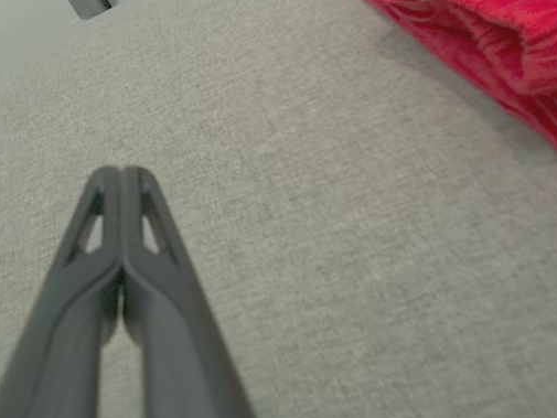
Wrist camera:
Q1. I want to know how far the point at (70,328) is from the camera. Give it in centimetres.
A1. about 6.8 centimetres

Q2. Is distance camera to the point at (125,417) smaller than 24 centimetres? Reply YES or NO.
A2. YES

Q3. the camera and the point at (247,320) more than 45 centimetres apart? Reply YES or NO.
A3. NO

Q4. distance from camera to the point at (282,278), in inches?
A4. about 7.3 inches

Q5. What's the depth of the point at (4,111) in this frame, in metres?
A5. about 0.316 metres

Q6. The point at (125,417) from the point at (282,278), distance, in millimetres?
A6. about 66 millimetres

